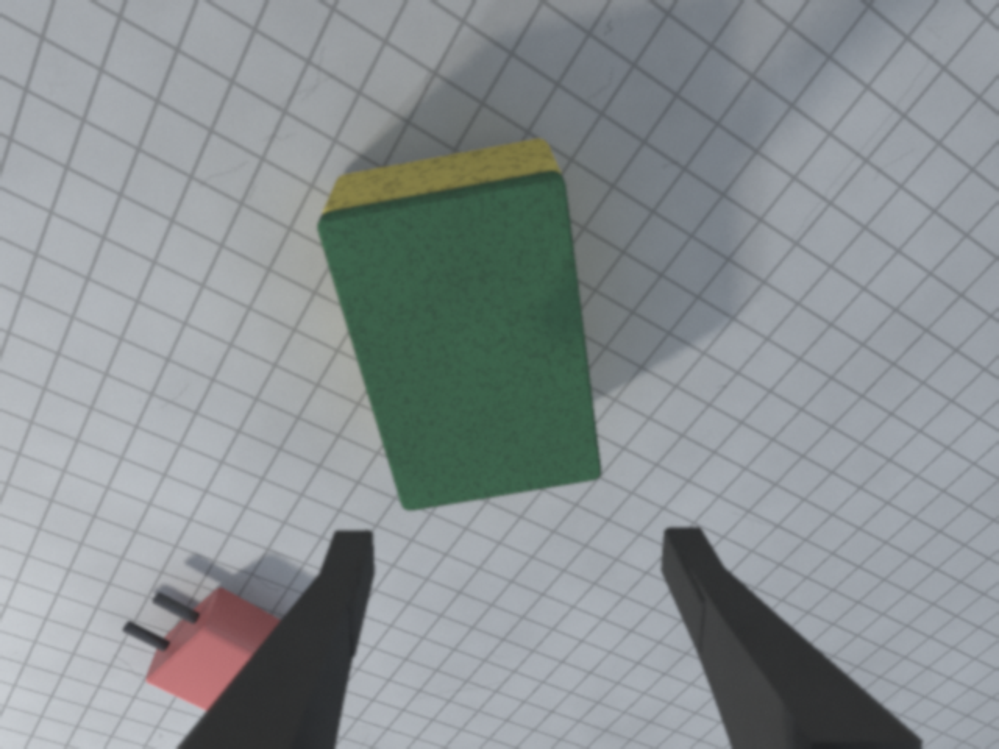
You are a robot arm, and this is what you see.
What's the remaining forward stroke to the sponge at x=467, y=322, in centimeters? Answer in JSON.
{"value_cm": 3}
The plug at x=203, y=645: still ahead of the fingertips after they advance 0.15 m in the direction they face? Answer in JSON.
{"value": false}
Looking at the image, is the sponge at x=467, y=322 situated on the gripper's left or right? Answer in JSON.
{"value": "left"}
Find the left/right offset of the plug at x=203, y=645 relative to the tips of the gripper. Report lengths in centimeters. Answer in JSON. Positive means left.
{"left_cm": 10}
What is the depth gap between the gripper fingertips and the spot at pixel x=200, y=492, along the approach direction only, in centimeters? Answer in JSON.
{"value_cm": 8}
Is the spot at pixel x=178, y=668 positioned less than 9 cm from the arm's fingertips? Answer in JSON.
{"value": false}
